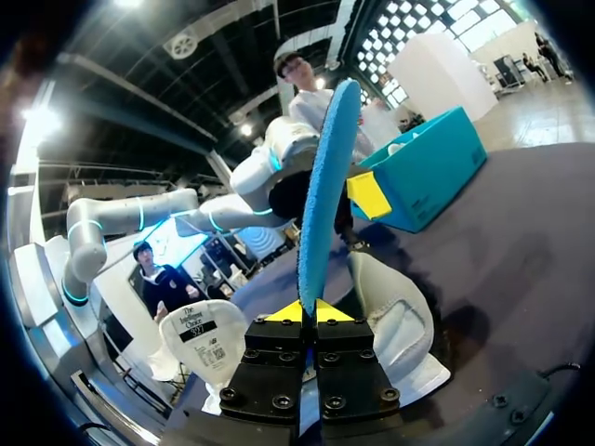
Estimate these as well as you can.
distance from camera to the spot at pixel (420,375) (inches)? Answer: Approx. 3.9 inches.
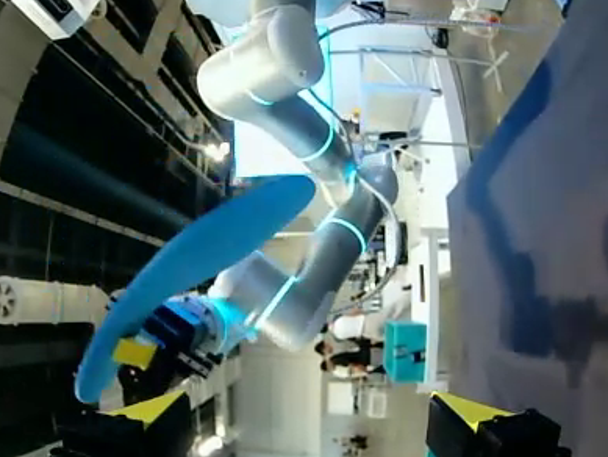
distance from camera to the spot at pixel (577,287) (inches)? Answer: Approx. 13.5 inches.
